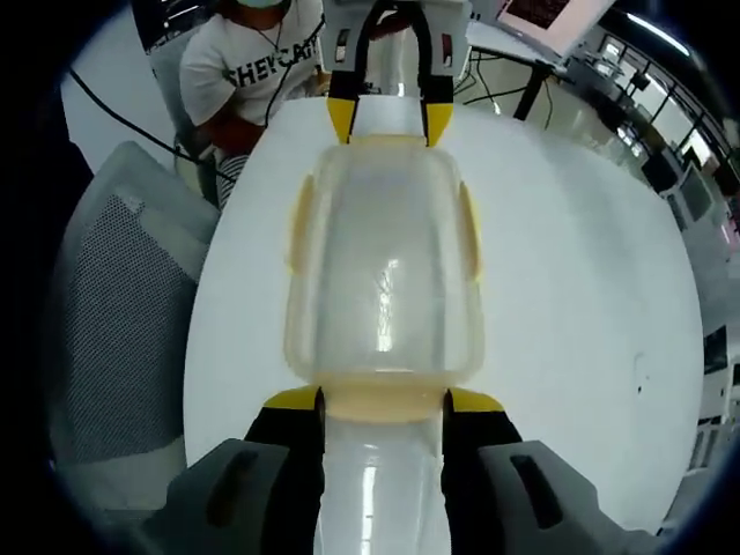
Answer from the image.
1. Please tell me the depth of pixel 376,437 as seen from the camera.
Around 17.5 cm
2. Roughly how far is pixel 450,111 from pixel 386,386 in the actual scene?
Around 18.6 cm
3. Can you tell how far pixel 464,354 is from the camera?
Around 19.0 cm
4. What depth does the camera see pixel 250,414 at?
Around 17.8 cm
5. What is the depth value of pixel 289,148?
Around 29.3 cm
